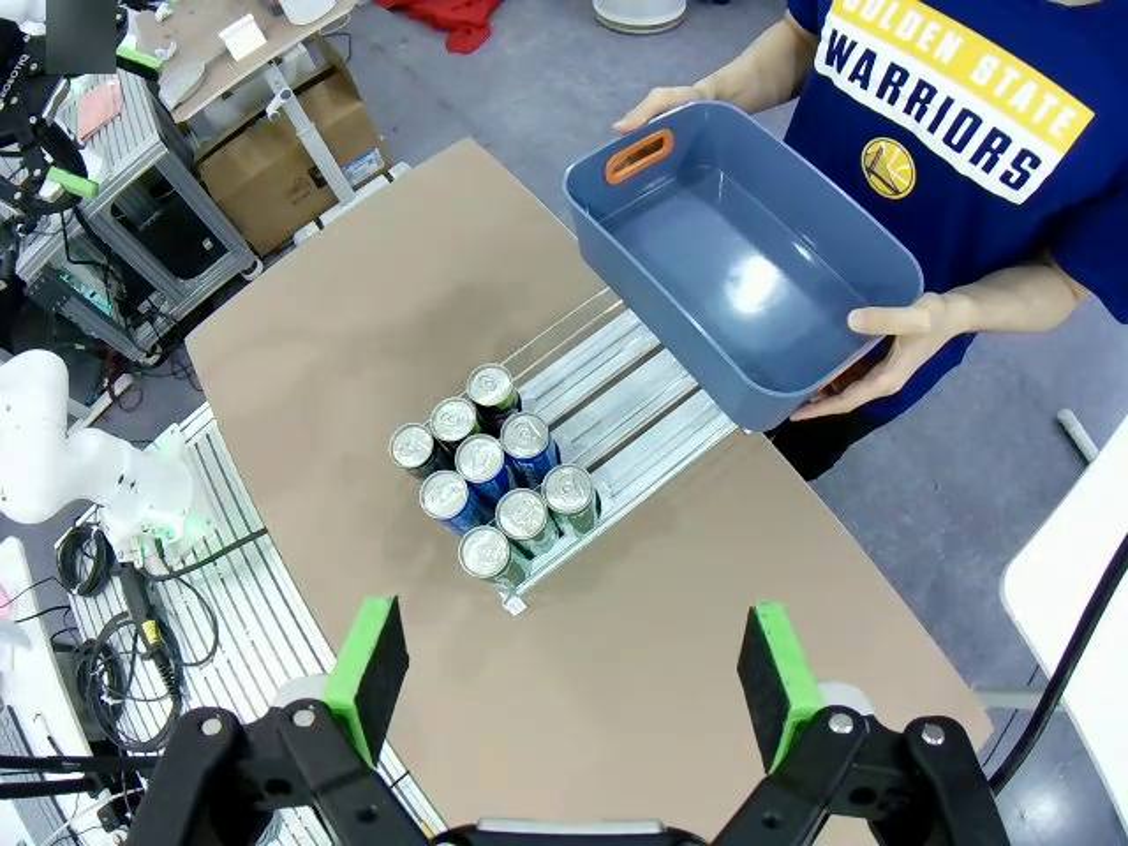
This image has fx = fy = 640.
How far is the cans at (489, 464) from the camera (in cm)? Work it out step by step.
Physical size: about 4.7 cm
Endpoints: (467, 482), (503, 453)
Apparent size = sqrt((503 - 467)^2 + (482 - 453)^2) = 46 px
Distance from the camera = focal length * physical size / apparent size = 640 * 4.7 / 46 = 65.4 cm
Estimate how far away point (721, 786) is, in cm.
63.8
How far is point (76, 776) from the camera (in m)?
0.766
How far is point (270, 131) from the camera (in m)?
1.818
